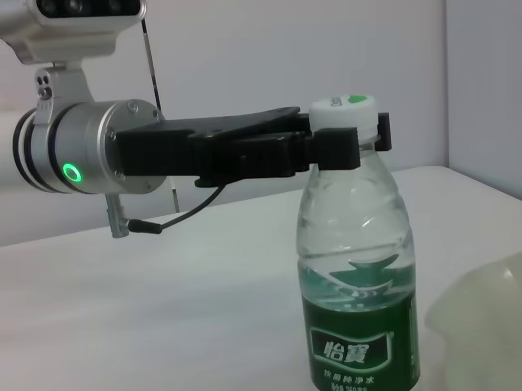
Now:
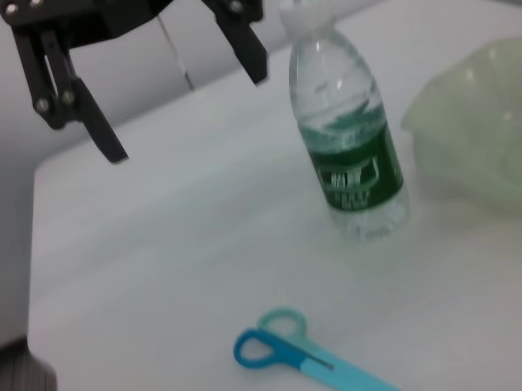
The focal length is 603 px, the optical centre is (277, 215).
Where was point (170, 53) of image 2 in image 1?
hidden
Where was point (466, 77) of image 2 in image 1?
[504, 279]
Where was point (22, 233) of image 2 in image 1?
out of view
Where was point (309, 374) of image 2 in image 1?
out of view
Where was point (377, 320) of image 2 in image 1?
out of view
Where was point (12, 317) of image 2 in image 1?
out of view
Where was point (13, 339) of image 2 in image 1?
out of view
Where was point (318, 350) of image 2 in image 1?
out of view
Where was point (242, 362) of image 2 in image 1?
out of view
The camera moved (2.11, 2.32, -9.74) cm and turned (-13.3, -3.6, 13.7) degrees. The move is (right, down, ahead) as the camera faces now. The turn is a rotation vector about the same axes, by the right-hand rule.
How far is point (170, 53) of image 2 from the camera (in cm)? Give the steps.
Same point in image 1: hidden, so can't triangulate
Depth by eye ≈ 82.8 cm
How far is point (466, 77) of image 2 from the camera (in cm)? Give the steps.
Same point in image 1: (504, 279)
Lens distortion: small
Corrected for the turn = (504, 279) rotated by (13.3, 3.6, -13.7) degrees = (544, 77)
Shift in x = 544 - 466 = 78 px
Pixels from centre = 544 - 277 = 267 px
Depth = (focal length · move right - pixels from centre · move ahead) / shift = (603 · 2.11 - 267 · (-9.74)) / 78 = (1272.33 - (-2600.58)) / 78 = 3872.91 / 78 = 49.7 cm
